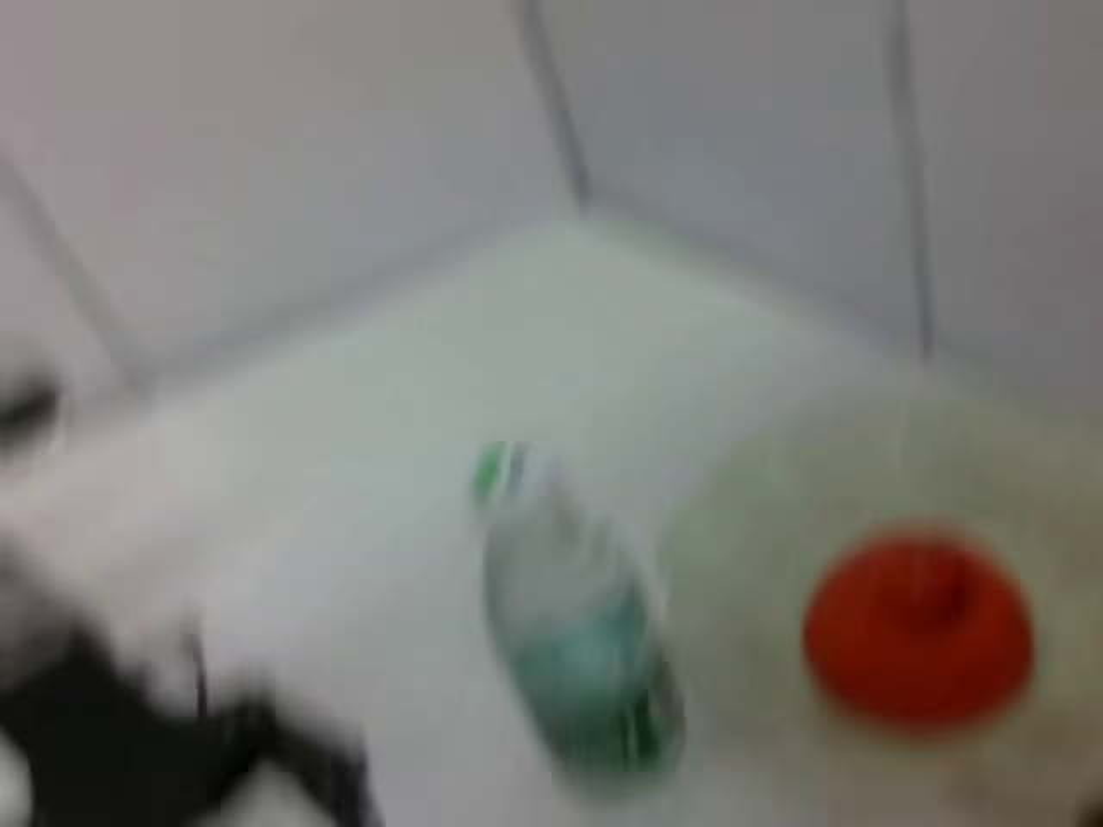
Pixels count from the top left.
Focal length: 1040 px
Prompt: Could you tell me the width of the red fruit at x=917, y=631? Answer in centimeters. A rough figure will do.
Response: The red fruit at x=917, y=631: about 8cm.

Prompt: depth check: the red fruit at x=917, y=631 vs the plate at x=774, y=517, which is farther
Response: That would be the plate.

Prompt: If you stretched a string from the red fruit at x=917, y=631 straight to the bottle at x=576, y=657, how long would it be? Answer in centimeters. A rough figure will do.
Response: Close to 13cm.

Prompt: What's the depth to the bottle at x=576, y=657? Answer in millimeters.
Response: 354mm from the camera.

